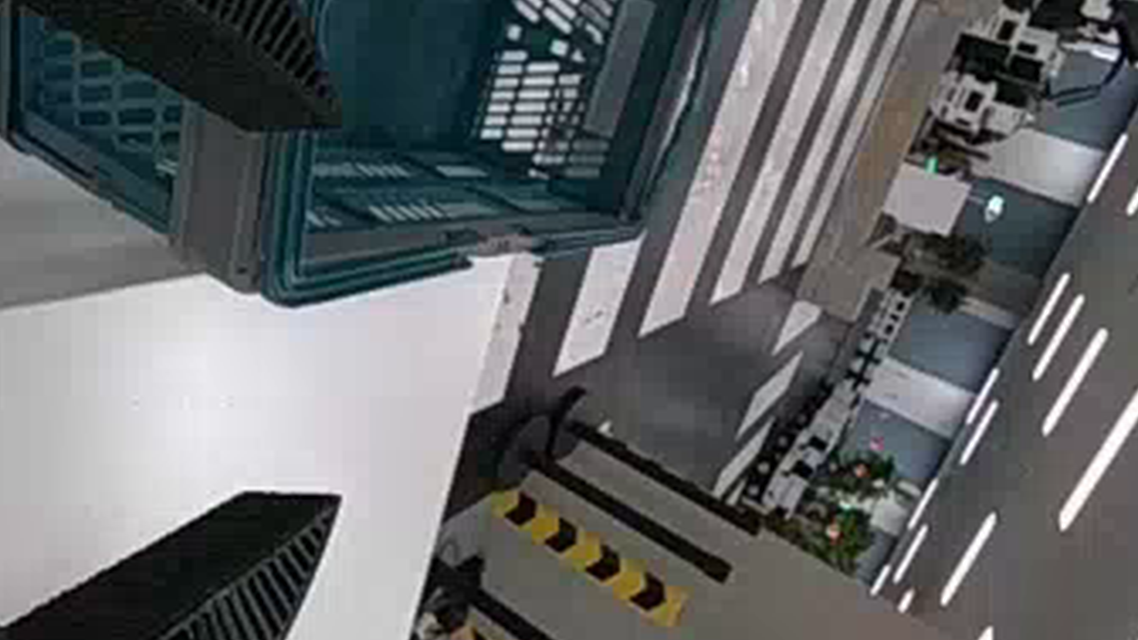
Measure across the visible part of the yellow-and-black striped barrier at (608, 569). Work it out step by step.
Physical span ≈ 79.5 cm
Edge pixels: (495, 497), (678, 613)
Span in pixels = √((678 − 495)² + (613 − 497)²) = 217 px
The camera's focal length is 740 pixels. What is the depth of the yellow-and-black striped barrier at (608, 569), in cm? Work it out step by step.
Distance from the camera = focal length × physical span ÷ span in pixels = 740 × 79.5 ÷ 217 = 271.1 cm
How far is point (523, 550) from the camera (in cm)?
277.7
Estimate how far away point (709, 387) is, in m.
5.185
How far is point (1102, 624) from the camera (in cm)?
419.5
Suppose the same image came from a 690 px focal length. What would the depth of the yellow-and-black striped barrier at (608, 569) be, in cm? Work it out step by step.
Distance from the camera = focal length × physical span ÷ span in pixels = 690 × 79.5 ÷ 217 = 252.8 cm
